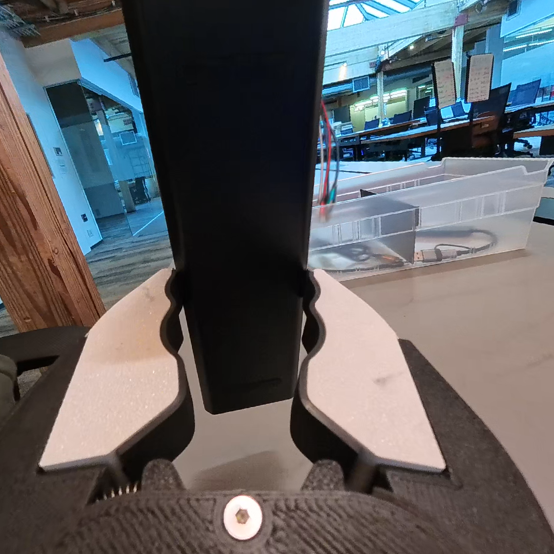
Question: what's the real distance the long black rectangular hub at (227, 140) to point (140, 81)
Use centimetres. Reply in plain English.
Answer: About 2.6 centimetres.

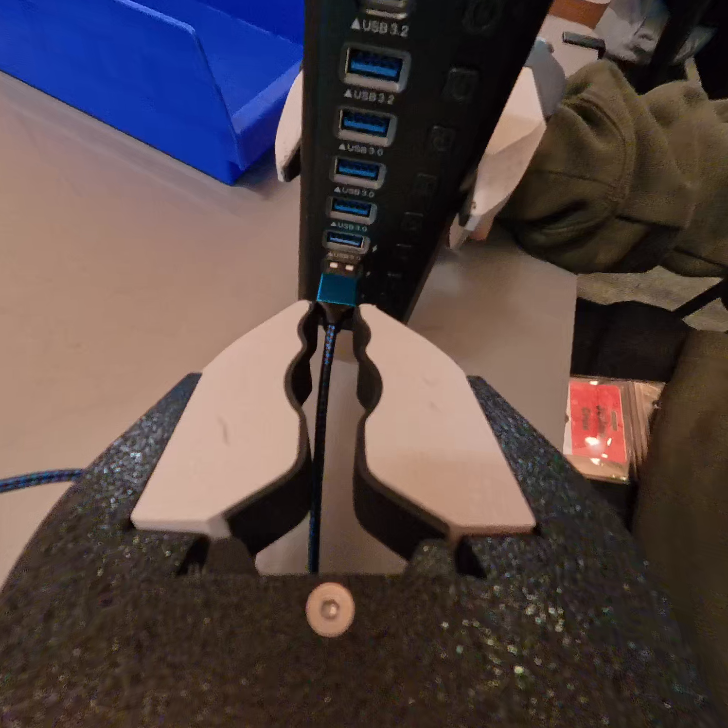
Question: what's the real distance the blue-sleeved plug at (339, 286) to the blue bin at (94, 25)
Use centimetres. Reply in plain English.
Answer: About 21.7 centimetres.

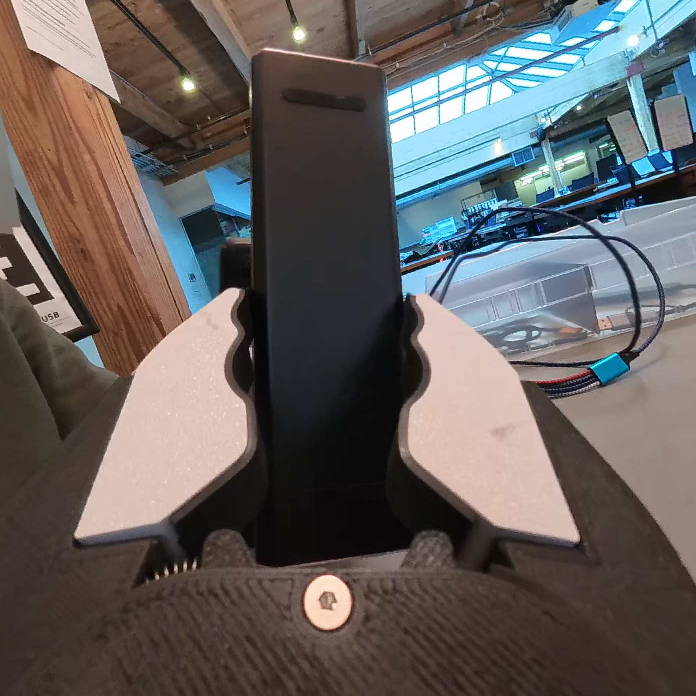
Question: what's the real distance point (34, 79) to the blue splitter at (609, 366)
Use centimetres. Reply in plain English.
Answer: About 113.9 centimetres.

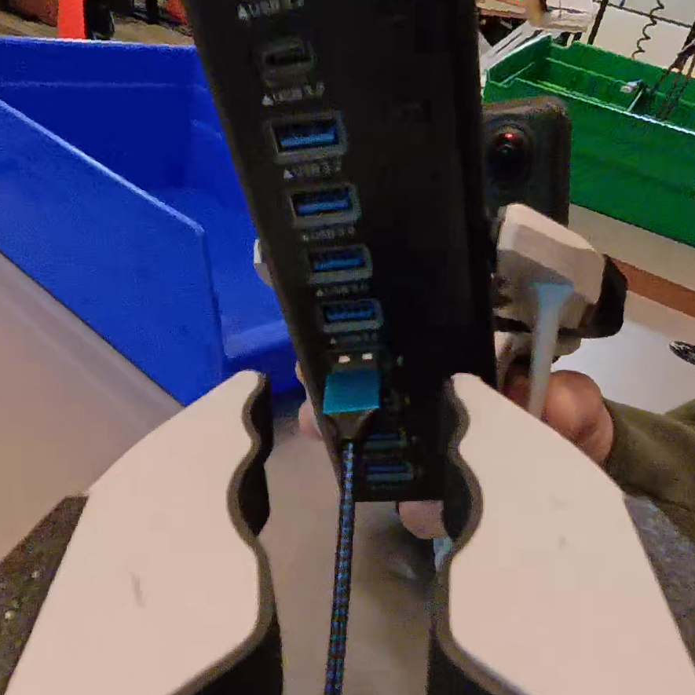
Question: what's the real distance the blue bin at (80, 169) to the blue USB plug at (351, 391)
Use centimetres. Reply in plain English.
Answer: About 20.3 centimetres.

